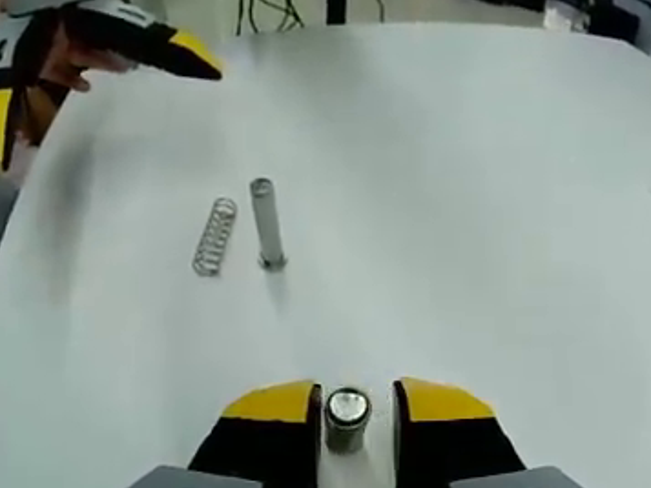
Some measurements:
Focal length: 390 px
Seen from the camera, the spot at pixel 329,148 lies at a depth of 12.2 inches.
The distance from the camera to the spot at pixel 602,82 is 18.4 inches.
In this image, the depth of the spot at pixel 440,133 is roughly 13.0 inches.
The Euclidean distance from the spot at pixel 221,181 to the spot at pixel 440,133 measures 7.7 inches.
